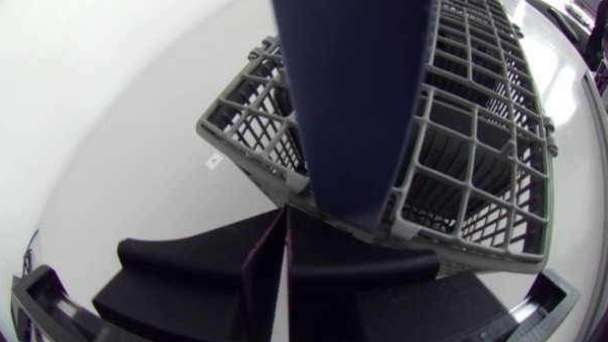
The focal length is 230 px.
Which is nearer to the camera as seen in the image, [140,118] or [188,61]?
[140,118]

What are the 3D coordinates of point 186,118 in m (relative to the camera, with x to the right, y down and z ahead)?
(-0.160, -0.069, 0.280)

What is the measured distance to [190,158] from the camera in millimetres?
244

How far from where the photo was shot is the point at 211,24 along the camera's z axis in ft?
1.431

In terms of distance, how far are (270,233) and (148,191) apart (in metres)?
0.236

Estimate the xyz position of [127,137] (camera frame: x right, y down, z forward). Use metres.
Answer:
(-0.291, -0.048, 0.297)

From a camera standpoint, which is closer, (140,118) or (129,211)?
(129,211)

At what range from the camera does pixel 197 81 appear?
319 mm

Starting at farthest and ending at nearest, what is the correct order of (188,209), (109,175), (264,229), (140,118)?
1. (140,118)
2. (109,175)
3. (188,209)
4. (264,229)

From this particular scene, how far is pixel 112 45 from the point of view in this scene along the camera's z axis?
31.0 cm

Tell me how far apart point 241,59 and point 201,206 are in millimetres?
237

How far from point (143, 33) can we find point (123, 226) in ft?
1.407

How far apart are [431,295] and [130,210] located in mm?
310

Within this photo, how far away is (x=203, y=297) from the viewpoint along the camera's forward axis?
0.036 metres

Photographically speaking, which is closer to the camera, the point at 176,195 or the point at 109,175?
the point at 176,195

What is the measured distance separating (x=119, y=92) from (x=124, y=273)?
1.822ft

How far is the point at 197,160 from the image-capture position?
241 mm

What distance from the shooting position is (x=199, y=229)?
20.0 centimetres

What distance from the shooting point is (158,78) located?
14.36 inches

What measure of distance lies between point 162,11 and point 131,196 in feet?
1.424

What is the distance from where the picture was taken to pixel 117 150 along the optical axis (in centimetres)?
29.0

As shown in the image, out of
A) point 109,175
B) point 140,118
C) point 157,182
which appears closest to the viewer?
point 157,182

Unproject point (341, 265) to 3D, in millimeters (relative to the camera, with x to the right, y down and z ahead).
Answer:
(7, 18, 41)
